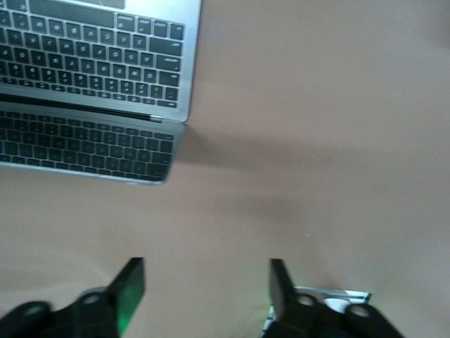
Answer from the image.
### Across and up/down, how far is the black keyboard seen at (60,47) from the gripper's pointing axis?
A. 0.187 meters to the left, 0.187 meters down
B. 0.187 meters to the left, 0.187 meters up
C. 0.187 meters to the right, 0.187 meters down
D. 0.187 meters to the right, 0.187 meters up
B. 0.187 meters to the left, 0.187 meters up

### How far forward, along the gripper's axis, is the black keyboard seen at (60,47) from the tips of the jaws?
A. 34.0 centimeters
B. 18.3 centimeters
B. 18.3 centimeters

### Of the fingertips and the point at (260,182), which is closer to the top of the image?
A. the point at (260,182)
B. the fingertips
A. the point at (260,182)

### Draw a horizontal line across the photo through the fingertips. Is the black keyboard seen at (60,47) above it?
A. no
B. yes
B. yes

